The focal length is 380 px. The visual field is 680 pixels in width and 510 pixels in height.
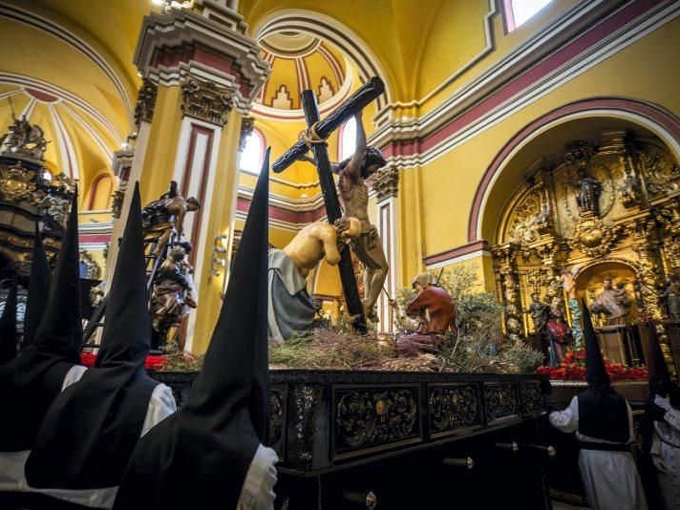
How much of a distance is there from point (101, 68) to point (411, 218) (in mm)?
9734

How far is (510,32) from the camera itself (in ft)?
27.5

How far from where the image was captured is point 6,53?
1236 centimetres

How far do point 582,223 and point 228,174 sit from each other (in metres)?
7.06

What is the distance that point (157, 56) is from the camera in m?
6.74

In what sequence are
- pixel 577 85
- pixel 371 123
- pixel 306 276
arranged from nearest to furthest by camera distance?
pixel 306 276
pixel 577 85
pixel 371 123

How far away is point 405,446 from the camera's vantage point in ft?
4.72

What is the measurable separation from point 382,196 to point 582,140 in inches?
182

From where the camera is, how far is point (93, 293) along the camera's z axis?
561 cm

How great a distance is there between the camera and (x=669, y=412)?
11.5 ft

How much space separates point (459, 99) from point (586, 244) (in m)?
4.37

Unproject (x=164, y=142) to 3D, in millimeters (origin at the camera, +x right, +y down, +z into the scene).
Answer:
(-2807, -1800, 6161)

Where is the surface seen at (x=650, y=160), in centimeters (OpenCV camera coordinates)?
(577, -174, 686)

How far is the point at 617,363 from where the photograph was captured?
21.2ft

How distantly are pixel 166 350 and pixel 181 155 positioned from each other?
3.91 metres

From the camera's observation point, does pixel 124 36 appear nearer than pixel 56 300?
No

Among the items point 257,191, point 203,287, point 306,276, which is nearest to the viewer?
point 257,191

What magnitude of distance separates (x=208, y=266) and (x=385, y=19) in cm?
842

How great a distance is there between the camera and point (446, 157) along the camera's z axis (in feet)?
30.7

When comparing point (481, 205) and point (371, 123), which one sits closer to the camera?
point (481, 205)

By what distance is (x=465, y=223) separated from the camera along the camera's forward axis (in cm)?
857

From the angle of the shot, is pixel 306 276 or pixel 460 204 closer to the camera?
pixel 306 276

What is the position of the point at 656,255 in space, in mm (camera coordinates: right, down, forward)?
(5699, 10, 6652)
